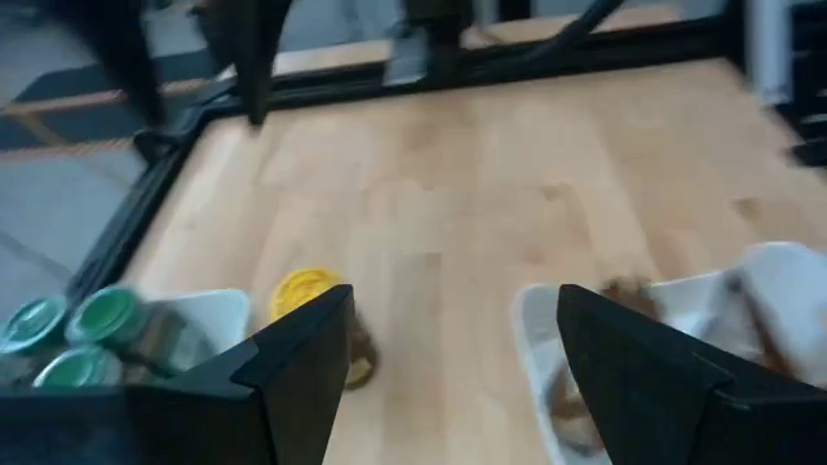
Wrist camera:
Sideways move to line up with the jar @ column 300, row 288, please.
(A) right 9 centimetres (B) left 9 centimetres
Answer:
B
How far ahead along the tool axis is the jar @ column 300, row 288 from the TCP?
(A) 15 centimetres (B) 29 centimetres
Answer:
A
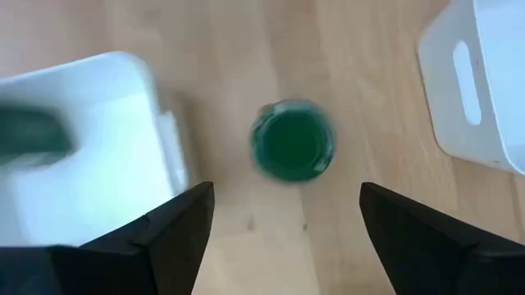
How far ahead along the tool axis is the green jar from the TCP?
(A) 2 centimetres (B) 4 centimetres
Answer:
B
